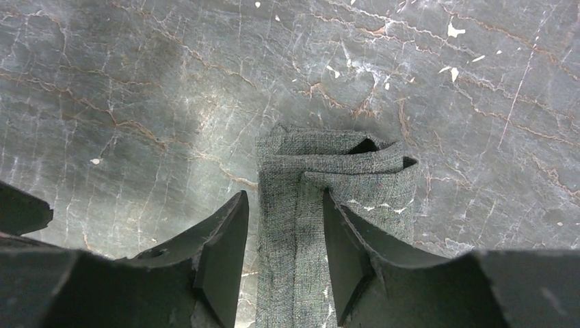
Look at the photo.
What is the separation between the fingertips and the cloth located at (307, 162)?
I estimate 2.2 centimeters.
